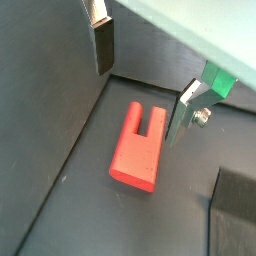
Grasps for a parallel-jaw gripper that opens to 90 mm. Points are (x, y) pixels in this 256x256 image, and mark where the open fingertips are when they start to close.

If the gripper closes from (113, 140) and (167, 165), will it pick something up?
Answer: Yes

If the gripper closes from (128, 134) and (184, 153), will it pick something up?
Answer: No

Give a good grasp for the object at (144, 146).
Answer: [[115, 137], [167, 154]]

